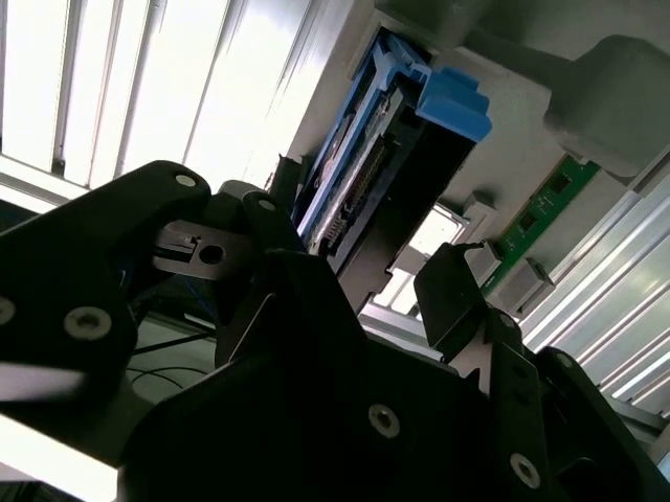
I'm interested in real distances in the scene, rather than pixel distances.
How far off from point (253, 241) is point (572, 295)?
302mm

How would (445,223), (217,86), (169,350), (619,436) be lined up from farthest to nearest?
(169,350) > (445,223) > (217,86) > (619,436)

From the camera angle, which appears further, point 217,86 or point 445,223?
point 445,223

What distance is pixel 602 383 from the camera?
0.373 metres

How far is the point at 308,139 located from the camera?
0.840 feet

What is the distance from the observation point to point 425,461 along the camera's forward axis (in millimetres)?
66

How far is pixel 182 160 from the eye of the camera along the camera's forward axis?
10.74 inches

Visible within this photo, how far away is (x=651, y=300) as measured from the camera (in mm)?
320

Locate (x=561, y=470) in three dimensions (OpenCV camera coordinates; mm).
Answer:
(51, 50, 92)

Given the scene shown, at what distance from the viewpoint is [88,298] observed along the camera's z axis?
0.063 m

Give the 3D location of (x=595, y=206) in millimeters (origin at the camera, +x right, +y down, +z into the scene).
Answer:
(173, -28, 272)

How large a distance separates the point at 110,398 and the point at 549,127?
0.419 ft

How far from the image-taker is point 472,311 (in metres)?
0.122

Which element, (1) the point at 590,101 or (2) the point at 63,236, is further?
(1) the point at 590,101

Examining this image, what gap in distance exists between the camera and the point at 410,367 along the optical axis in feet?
0.278

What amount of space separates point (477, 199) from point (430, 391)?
0.205 meters

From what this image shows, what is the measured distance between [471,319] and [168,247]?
0.086 metres

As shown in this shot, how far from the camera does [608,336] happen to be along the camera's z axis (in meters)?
0.342

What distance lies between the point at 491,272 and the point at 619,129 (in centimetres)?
17.6

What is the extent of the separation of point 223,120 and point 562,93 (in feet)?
0.644

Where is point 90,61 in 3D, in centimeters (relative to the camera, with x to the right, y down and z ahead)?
(-14.2, -11.0, 24.0)

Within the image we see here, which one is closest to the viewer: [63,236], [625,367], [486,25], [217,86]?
[63,236]

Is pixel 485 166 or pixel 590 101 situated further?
pixel 485 166
